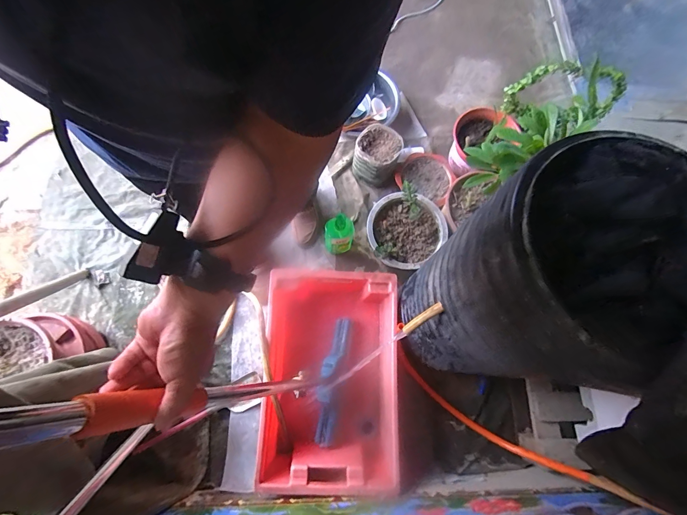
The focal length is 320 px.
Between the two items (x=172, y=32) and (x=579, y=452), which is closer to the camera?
(x=172, y=32)

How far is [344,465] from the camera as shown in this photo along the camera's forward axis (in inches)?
34.54

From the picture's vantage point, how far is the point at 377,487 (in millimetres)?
833

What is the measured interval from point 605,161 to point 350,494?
0.890 metres

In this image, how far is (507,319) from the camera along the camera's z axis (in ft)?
1.418

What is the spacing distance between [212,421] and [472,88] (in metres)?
1.657

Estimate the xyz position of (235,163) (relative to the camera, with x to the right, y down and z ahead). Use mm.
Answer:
(-103, -90, 310)

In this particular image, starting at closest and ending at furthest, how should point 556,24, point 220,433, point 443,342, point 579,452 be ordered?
point 579,452
point 443,342
point 220,433
point 556,24

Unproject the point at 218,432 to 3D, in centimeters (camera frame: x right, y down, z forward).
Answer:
(-39.4, 55.1, 102.0)

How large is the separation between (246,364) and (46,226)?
2.852 feet

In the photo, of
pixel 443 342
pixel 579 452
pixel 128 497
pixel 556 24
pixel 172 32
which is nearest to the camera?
pixel 172 32

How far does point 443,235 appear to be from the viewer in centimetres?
109.1

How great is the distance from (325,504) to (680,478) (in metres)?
0.741

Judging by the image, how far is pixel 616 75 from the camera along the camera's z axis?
92.0 cm

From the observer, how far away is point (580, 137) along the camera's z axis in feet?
1.380

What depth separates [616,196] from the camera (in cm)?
40.9

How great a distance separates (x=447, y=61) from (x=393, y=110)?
42.7cm

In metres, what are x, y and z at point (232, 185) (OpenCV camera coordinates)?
(-0.106, -0.068, 0.309)

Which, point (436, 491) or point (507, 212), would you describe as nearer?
point (507, 212)

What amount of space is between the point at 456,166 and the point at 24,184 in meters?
1.640

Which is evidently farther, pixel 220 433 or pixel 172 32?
pixel 220 433

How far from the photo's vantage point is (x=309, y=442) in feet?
3.039

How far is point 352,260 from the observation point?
3.929 ft
